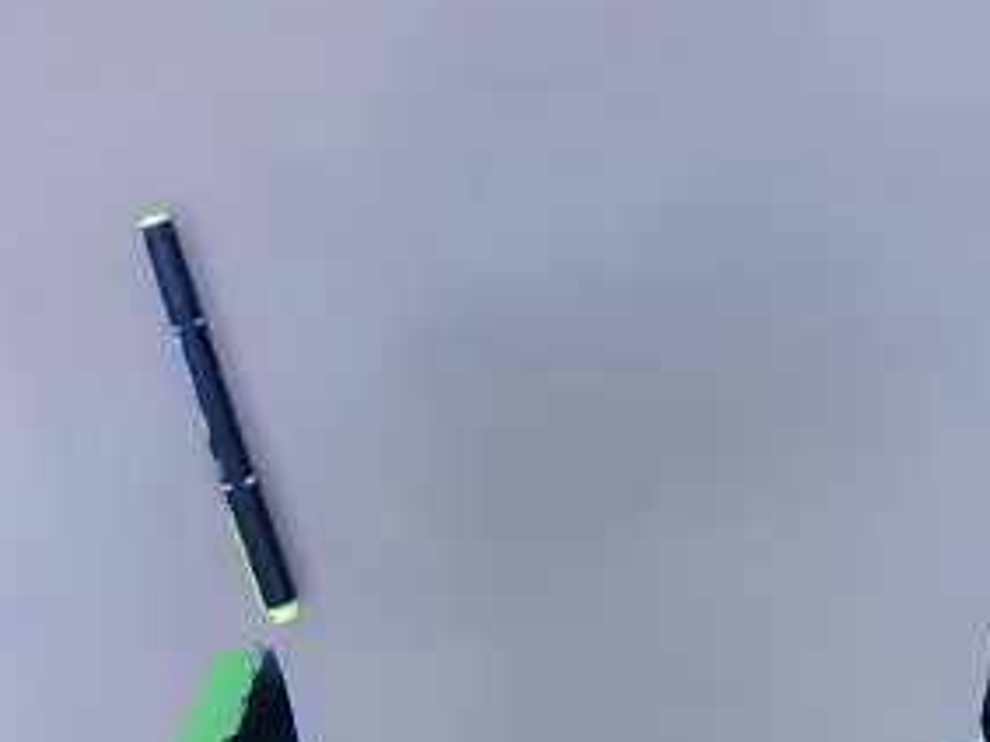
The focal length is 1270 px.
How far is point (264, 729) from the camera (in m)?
0.128
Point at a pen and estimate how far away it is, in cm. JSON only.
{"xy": [218, 421], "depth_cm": 37.7}
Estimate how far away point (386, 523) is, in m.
0.386
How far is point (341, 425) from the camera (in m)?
0.381
